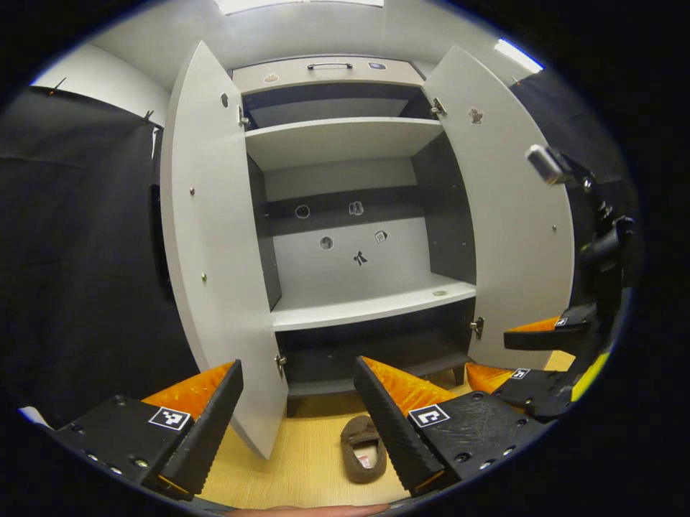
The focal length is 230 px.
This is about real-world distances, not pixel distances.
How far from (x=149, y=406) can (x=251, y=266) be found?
0.387 metres

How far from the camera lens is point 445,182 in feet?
1.952

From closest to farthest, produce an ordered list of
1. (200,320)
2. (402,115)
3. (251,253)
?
1. (200,320)
2. (251,253)
3. (402,115)

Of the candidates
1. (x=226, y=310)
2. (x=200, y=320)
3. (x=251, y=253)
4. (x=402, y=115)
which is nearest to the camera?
(x=200, y=320)

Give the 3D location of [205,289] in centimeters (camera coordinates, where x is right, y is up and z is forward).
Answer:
(-15.5, -4.0, 22.2)

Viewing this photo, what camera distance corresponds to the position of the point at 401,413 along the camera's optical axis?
0.080 metres

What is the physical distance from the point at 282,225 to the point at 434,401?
0.721 meters

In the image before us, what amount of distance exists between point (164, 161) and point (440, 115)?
0.630 meters

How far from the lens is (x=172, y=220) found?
17.0cm

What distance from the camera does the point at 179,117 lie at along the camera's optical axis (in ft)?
0.534

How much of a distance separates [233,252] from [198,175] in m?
0.154

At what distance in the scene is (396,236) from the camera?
0.809 m

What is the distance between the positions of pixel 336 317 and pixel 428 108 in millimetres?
683

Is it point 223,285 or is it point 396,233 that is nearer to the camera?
point 223,285

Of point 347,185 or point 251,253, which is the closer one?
point 251,253

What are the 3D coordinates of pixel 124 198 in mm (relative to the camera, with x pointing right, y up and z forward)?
(-861, 288, 570)

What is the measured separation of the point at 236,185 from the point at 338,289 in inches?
20.42

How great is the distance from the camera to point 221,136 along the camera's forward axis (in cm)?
30.1

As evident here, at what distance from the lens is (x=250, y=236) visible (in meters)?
0.445

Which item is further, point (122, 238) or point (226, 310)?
point (122, 238)

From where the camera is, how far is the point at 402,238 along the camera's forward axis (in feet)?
2.670

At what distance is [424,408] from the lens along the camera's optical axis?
7.8 cm

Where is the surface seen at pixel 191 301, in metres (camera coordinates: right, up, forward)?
(-0.150, -0.049, 0.188)
